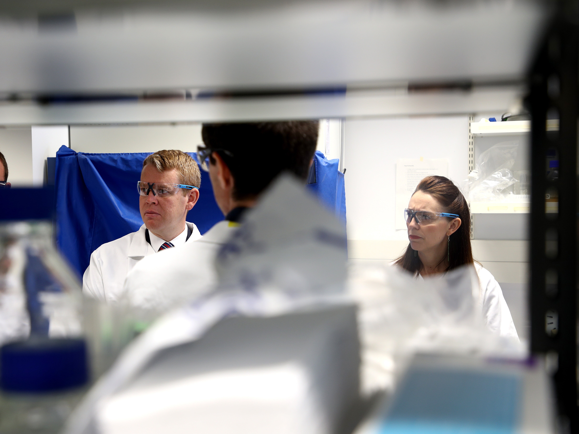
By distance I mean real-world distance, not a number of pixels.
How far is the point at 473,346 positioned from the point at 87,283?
202cm

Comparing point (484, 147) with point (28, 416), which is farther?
point (484, 147)

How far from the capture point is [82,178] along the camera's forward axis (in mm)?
2447

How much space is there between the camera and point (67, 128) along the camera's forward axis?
269cm

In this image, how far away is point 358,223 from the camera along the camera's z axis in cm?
314

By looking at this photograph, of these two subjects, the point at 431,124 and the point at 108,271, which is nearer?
the point at 108,271

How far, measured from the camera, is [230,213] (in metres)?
0.61

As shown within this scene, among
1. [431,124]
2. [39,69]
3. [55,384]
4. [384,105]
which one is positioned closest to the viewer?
[55,384]

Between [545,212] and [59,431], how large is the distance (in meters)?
0.42

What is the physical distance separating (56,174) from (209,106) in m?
2.14

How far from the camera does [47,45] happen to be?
0.37 m

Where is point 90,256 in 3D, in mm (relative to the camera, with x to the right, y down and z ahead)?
(-1015, 202, 2291)

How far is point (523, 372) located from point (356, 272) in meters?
0.15

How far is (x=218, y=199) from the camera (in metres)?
0.69

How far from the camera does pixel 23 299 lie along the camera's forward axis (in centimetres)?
37

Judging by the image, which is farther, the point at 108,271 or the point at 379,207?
the point at 379,207

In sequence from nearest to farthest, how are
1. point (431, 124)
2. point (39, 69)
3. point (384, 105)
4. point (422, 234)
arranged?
point (39, 69) → point (384, 105) → point (422, 234) → point (431, 124)

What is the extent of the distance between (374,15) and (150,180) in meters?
1.91

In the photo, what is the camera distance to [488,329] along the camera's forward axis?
0.45m

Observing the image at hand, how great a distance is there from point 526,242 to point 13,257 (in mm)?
436

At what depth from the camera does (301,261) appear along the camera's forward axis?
31 centimetres

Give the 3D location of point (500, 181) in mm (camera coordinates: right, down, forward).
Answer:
(1169, -200, 2488)

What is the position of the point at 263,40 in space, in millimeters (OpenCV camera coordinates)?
(-20, -137, 347)
